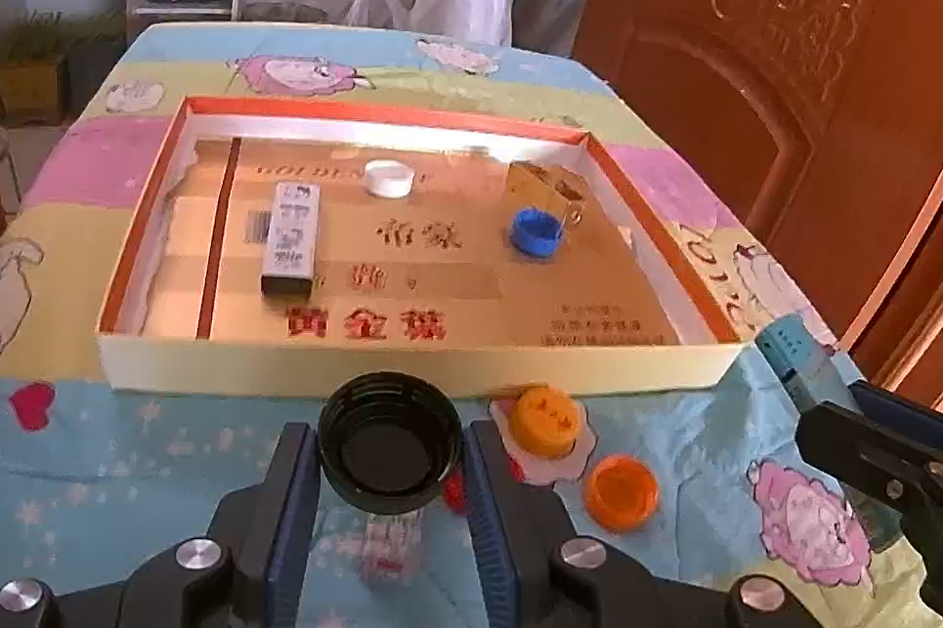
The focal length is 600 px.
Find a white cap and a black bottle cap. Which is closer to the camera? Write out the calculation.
White cap: pixel (387, 181), depth ≈ 35.7 cm
Black bottle cap: pixel (390, 444), depth ≈ 12.5 cm
Compare the depths: 12.5 < 35.7
Closer: black bottle cap
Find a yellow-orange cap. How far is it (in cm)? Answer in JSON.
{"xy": [548, 418], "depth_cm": 24.2}
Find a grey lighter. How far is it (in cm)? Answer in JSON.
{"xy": [294, 247], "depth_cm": 29.5}
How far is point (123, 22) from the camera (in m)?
1.67
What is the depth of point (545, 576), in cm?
7.6
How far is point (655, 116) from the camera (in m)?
0.91
